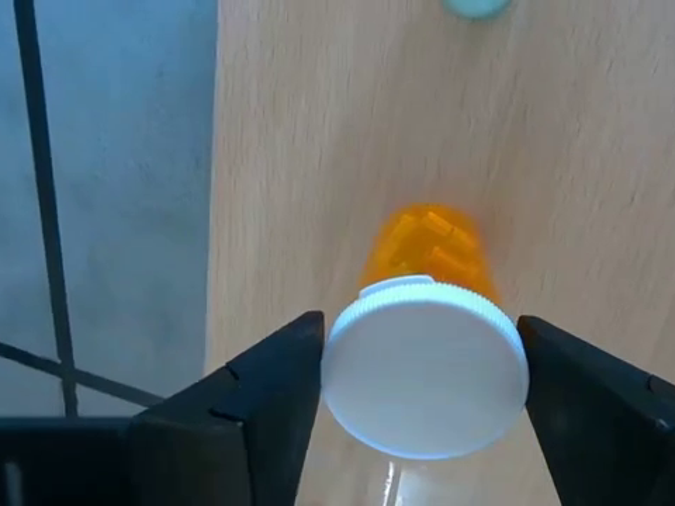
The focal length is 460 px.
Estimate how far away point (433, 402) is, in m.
0.095
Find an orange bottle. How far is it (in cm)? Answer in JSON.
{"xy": [426, 241], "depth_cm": 15.0}
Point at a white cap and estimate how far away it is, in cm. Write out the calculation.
Pixel: (423, 359)
Opposite edges: (322, 367), (526, 367)
Size in pixels = 526 - 322 = 204 px
Actual size ≈ 4.2 cm
Distance = focal length * actual size / size in pixels = 460 * 4.2 / 204 = 9.5 cm
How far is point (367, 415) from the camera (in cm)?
9.9
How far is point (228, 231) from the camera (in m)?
0.184
